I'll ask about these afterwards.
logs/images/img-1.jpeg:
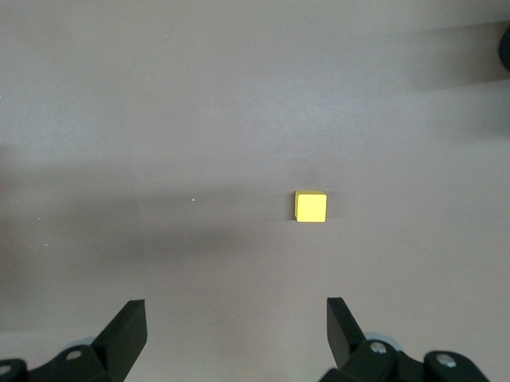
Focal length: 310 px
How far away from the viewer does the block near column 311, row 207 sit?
549 mm, roughly.
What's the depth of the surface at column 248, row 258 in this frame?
I'd say 612 mm.
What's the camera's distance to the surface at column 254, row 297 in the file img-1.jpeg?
I'd estimate 625 mm.
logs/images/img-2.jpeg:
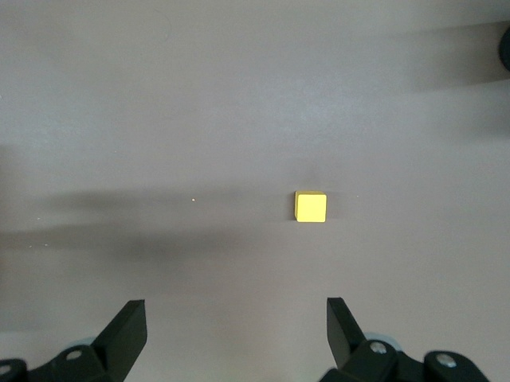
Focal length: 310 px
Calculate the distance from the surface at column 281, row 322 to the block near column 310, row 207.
About 260 mm, straight-line.
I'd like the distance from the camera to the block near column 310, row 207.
That's 549 mm.
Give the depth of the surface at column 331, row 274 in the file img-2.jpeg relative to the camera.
Approximately 612 mm.
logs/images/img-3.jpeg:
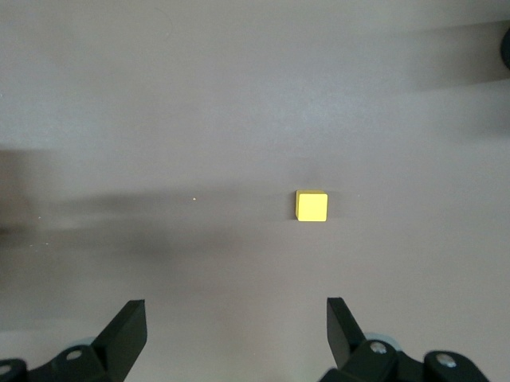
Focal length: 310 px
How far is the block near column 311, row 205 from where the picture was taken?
The depth is 549 mm.
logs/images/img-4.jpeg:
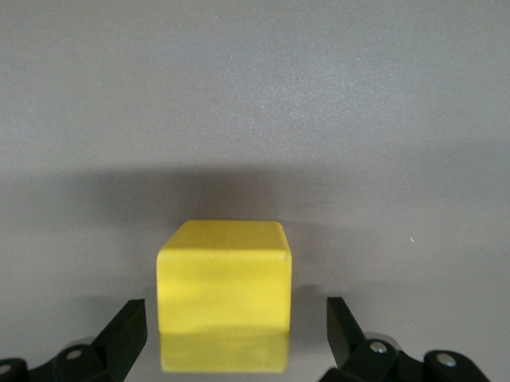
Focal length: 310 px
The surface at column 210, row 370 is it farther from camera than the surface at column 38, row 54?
No.
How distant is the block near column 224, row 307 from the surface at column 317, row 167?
Best guess: 80 mm.
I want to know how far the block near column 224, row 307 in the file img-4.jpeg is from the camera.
119 mm or so.
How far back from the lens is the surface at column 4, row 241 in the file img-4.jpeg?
Somewhere near 160 mm.
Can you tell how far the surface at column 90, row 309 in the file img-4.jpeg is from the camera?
Around 166 mm.
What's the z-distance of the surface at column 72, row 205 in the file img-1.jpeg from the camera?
About 606 mm.
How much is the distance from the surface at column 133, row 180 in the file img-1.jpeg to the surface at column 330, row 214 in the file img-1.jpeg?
Straight line: 384 mm.
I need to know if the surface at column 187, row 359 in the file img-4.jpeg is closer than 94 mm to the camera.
No.
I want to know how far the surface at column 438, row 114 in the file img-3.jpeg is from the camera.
Close to 554 mm.
